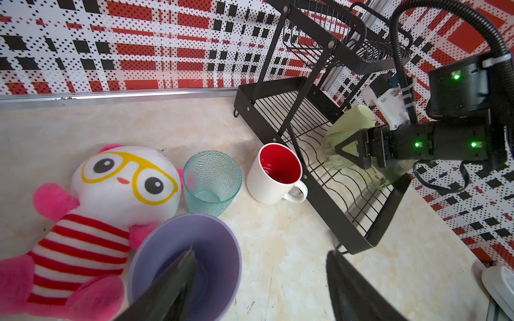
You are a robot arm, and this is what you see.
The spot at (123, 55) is 2.1 inches above the work surface.
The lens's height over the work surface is 12.1 inches.
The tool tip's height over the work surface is 8.1 inches.
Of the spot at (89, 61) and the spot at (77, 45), the spot at (77, 45) is higher.
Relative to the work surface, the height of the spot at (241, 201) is 0.0 inches.
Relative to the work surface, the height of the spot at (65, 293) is 2.2 inches.
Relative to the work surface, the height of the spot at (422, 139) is 8.0 inches.
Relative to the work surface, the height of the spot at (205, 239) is 3.7 inches.
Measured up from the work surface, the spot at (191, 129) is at 0.0 inches.
